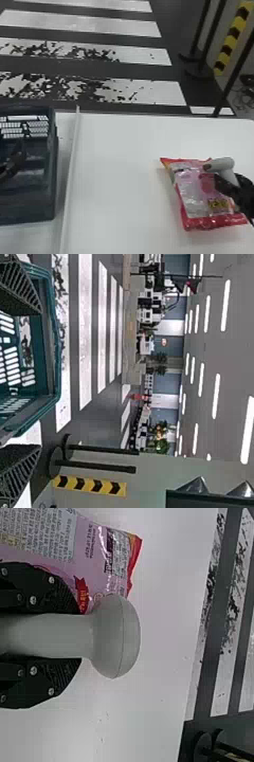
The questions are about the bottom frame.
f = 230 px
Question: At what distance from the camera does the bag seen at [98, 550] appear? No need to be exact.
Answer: 24 centimetres.

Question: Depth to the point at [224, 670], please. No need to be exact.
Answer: 228 centimetres.

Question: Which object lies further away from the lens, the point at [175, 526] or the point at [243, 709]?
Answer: The point at [243, 709].

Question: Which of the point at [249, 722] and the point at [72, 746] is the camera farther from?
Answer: The point at [249, 722].

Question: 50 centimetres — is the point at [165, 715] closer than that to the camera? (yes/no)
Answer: Yes.

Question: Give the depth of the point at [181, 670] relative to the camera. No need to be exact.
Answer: 46 centimetres.

